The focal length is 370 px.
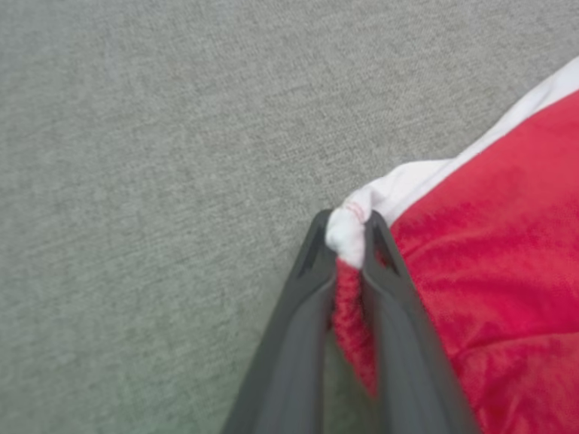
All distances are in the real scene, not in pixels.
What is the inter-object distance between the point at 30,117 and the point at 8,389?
0.257 feet

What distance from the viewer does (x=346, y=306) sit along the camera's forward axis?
3.20 inches

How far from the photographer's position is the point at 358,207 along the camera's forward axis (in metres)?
0.093

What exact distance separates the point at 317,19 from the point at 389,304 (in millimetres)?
108

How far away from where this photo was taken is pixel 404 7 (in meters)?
0.130

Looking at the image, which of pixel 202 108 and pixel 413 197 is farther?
pixel 202 108

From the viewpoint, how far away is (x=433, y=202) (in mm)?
96

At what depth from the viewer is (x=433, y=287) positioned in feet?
0.289

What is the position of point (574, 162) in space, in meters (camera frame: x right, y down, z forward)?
(0.083, -0.016, 0.094)

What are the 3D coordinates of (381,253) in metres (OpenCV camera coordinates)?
(0.022, 0.009, 0.085)

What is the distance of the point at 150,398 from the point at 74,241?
0.150 feet

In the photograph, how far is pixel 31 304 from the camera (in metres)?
0.103

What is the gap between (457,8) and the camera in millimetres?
127

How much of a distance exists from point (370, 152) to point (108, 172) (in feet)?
0.249

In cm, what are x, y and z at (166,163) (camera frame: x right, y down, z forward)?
(-3.5, -1.6, 11.4)

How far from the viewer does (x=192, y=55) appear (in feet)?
0.424

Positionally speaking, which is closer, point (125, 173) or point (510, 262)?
point (510, 262)

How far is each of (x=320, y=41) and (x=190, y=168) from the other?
0.063 m

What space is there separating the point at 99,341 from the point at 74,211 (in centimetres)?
3.7

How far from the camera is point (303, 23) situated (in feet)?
0.429
